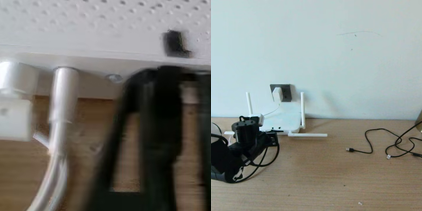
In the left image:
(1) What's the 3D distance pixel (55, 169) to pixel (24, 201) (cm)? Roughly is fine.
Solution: 2
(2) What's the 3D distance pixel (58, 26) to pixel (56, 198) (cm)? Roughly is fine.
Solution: 6
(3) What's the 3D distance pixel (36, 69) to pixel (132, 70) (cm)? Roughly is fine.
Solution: 3
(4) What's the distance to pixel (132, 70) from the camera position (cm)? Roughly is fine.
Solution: 12
